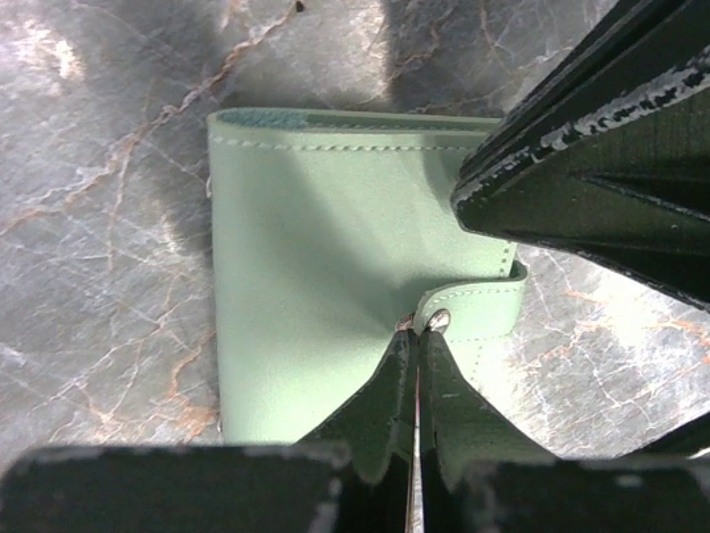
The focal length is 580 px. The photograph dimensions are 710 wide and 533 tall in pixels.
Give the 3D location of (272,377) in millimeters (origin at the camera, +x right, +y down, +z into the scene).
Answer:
(-21, 28, 150)

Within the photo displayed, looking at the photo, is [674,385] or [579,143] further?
[674,385]

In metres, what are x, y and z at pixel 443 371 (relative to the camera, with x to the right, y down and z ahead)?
(0.017, 0.021, 0.111)

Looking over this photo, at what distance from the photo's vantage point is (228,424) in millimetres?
165

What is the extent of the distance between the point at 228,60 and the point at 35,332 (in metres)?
0.080

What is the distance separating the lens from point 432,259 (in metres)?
0.141

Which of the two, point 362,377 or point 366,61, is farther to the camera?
point 362,377

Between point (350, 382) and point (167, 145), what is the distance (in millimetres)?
74

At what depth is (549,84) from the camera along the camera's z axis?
4.05 inches

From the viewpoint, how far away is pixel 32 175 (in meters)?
0.126

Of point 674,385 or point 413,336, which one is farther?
point 674,385

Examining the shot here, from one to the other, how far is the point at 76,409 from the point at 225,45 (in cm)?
10.3

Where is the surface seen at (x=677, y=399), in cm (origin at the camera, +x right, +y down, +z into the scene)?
(14.5, 6.0, 24.1)

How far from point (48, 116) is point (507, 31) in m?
0.099

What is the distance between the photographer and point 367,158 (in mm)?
125

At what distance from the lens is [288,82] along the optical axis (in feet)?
0.416

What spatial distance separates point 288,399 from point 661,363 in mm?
158

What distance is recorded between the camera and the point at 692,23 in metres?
0.067

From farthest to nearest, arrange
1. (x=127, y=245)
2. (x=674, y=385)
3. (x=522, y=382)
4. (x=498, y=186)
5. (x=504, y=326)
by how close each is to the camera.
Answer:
(x=674, y=385), (x=522, y=382), (x=504, y=326), (x=127, y=245), (x=498, y=186)

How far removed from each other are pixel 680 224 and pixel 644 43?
3.6cm

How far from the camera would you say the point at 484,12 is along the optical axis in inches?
5.03

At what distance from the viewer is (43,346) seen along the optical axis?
5.84 inches

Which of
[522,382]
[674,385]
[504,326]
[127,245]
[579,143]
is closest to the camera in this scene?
[579,143]
